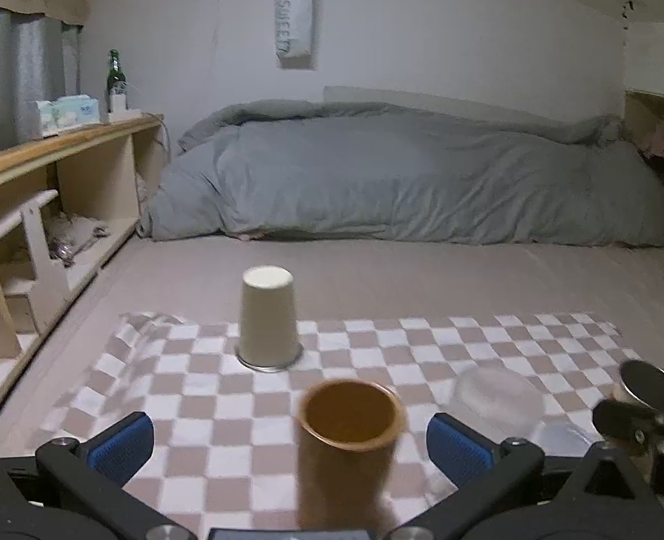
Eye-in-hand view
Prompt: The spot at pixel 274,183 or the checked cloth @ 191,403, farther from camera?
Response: spot at pixel 274,183

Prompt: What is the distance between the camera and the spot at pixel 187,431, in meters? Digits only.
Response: 0.369

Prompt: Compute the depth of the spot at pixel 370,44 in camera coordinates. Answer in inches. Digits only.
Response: 51.6

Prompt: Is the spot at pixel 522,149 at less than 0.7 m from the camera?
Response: nope

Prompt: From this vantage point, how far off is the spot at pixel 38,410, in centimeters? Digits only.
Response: 41.5

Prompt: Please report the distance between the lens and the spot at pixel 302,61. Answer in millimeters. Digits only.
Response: 1307

